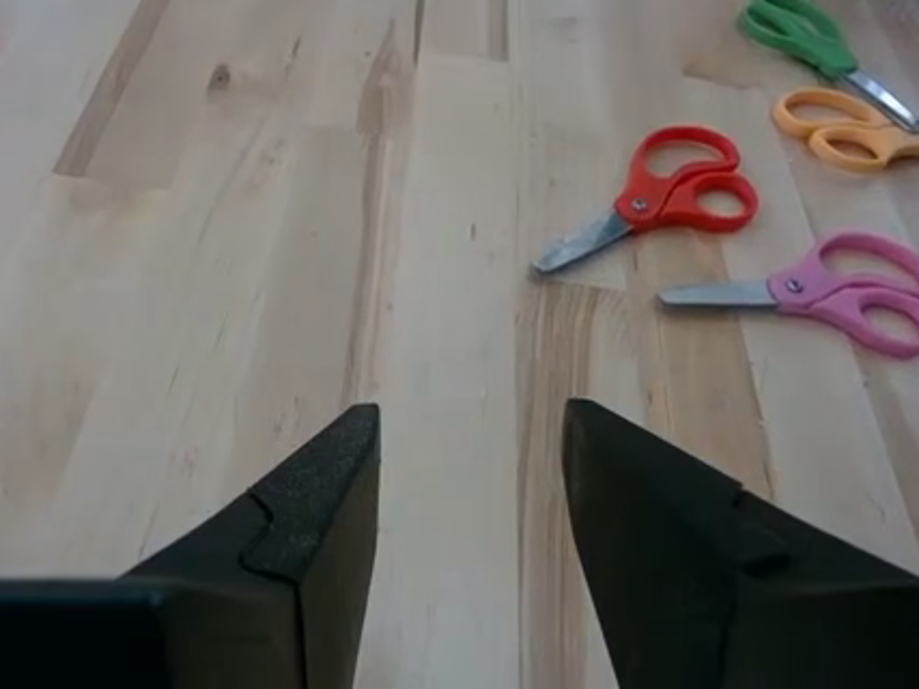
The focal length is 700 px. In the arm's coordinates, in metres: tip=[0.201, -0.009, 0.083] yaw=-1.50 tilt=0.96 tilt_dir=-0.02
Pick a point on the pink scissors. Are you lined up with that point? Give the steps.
Pink scissors: at (808, 291)
Spot straight below the gripper: (402, 581)
Error right in the image: about 0.153 m
Error up in the image: about 0.108 m
Image right, in the arm's axes = (cos(yaw), sin(yaw)) = (cos(-1.50), sin(-1.50)) = (0.071, -0.997)
Image up, in the arm's axes = (-sin(yaw), cos(yaw)) = (0.997, 0.071)
Move = error right * image right + error up * image up = 0.153 * (0.071, -0.997) + 0.108 * (0.997, 0.071) = (0.119, -0.145) m
Goal = tip + move = (0.201, -0.009) + (0.119, -0.145) = (0.320, -0.154) m
Length of the move = sqrt(0.119^2 + (-0.145)^2) = 0.188 m
Lined up (within 0.02 m)? 0.188 >= 0.02, so no
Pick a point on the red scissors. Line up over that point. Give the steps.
Red scissors: at (655, 203)
Spot straight below the gripper: (402, 581)
Error right in the image: about 0.100 m
Error up in the image: about 0.145 m
Image right, in the arm's axes = (cos(yaw), sin(yaw)) = (cos(-1.50), sin(-1.50)) = (0.071, -0.997)
Image up, in the arm's axes = (-sin(yaw), cos(yaw)) = (0.997, 0.071)
Move = error right * image right + error up * image up = 0.100 * (0.071, -0.997) + 0.145 * (0.997, 0.071) = (0.152, -0.089) m
Goal = tip + move = (0.201, -0.009) + (0.152, -0.089) = (0.353, -0.098) m
Length of the move = sqrt(0.152^2 + (-0.089)^2) = 0.176 m
Already lined up (within 0.02 m)? 0.176 >= 0.02, so no
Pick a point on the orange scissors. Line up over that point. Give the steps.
Orange scissors: at (861, 130)
Spot straight below the gripper: (402, 581)
Error right in the image: about 0.215 m
Error up in the image: about 0.207 m
Image right, in the arm's axes = (cos(yaw), sin(yaw)) = (cos(-1.50), sin(-1.50)) = (0.071, -0.997)
Image up, in the arm's axes = (-sin(yaw), cos(yaw)) = (0.997, 0.071)
Move = error right * image right + error up * image up = 0.215 * (0.071, -0.997) + 0.207 * (0.997, 0.071) = (0.222, -0.200) m
Goal = tip + move = (0.201, -0.009) + (0.222, -0.200) = (0.423, -0.209) m
Length of the move = sqrt(0.222^2 + (-0.200)^2) = 0.299 m
Already lined up (within 0.02 m)? 0.299 >= 0.02, so no
